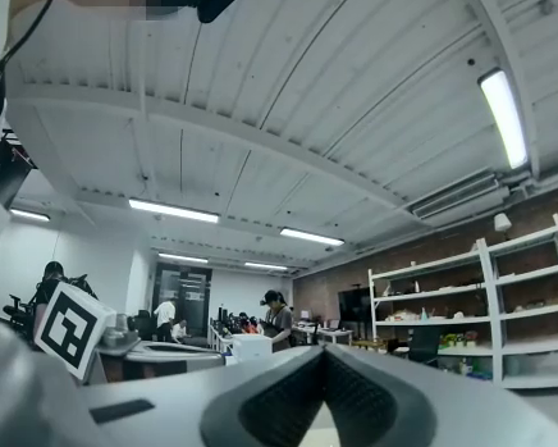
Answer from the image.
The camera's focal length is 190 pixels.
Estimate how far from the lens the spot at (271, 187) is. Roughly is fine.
268 centimeters.

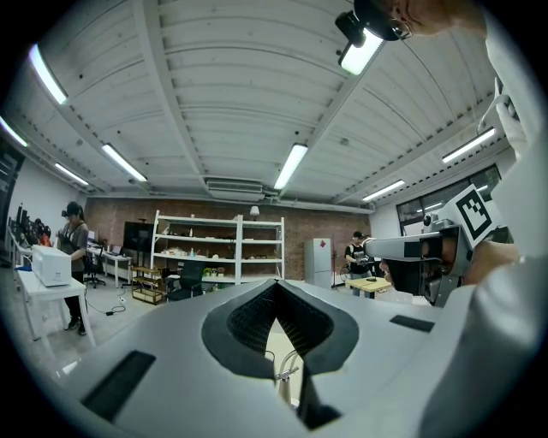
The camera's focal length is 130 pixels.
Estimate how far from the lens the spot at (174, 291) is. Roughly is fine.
170 centimeters.

